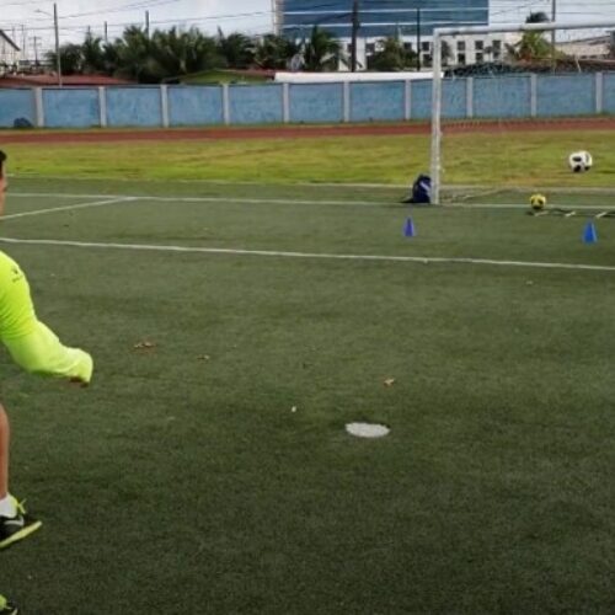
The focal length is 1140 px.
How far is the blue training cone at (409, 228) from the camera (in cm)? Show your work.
Edges: (409, 217), (409, 237)
Real size ≈ 24.8 cm
Apparent size = 237 - 217 = 20 px
Distance = focal length × real size / apparent size = 1140 × 24.8 / 20 = 1413.6 cm
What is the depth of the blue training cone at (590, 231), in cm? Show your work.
Edges: (590, 221), (590, 243)
Real size ≈ 26.2 cm
Apparent size = 243 - 221 = 22 px
Distance = focal length × real size / apparent size = 1140 × 26.2 / 22 = 1357.6 cm
